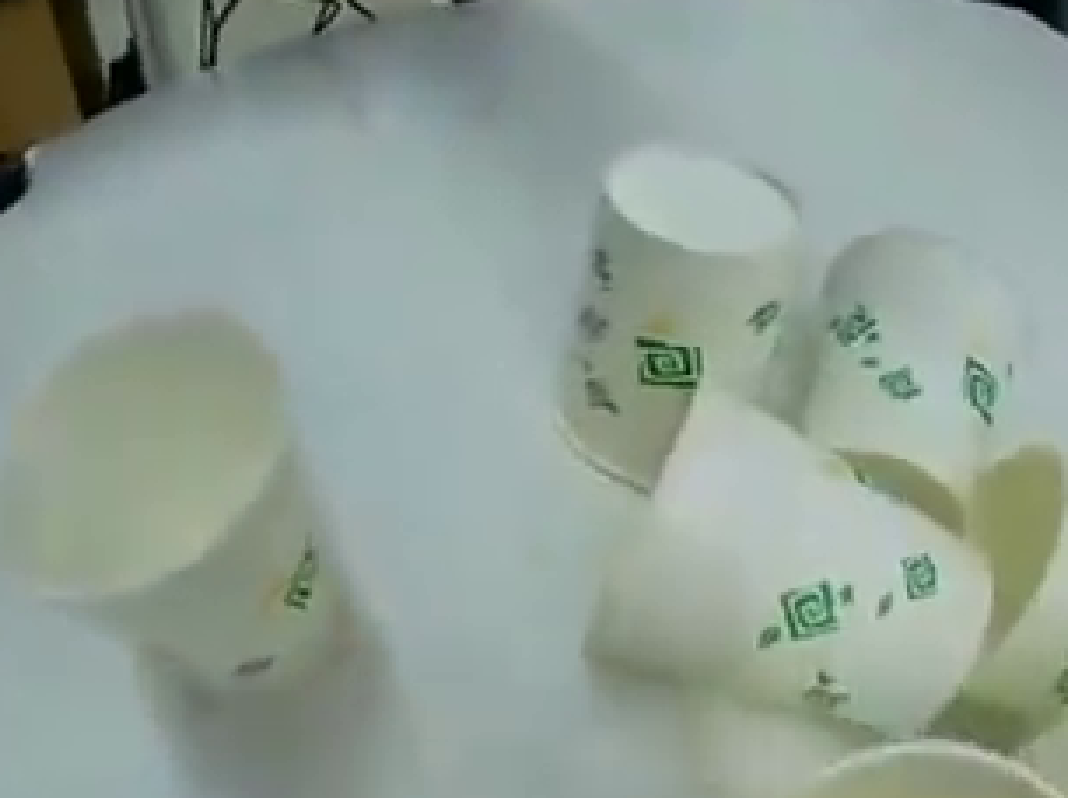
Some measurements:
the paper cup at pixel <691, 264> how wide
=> 52 millimetres
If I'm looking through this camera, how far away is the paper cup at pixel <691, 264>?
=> 168 millimetres
